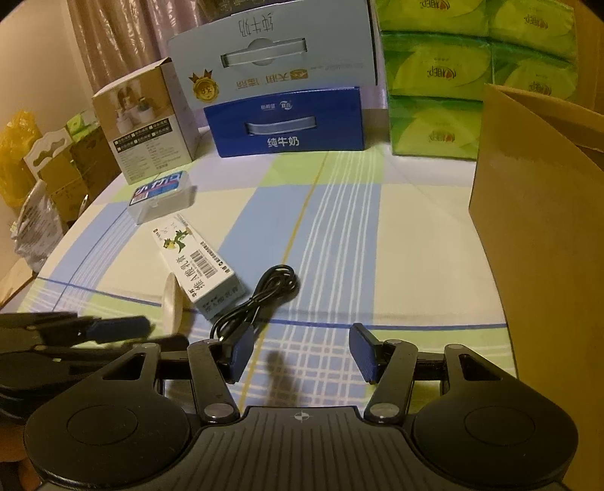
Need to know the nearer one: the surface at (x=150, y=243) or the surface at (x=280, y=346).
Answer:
The surface at (x=280, y=346)
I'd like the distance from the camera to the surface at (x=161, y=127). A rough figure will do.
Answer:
Around 15 in
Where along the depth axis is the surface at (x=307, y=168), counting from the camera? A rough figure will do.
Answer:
Around 14 in
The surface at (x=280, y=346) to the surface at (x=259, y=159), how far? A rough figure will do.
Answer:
Around 12 in
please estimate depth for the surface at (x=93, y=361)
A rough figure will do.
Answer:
Around 4 in
